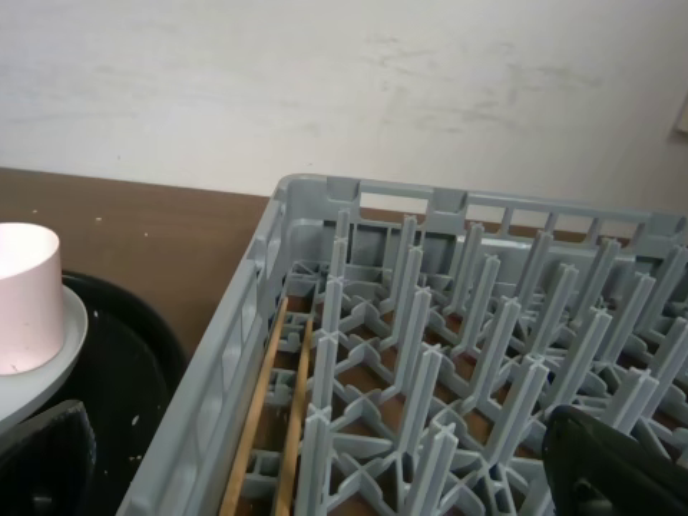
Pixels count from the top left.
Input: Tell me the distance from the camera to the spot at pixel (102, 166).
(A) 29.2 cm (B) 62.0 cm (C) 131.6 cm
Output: (B) 62.0 cm
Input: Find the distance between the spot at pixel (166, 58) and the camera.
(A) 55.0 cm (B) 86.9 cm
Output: (A) 55.0 cm
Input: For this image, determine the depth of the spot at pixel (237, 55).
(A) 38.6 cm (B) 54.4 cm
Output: (B) 54.4 cm
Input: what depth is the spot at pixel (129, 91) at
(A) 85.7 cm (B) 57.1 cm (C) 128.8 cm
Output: (B) 57.1 cm
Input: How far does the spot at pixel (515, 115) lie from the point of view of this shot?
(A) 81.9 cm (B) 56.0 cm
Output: (B) 56.0 cm
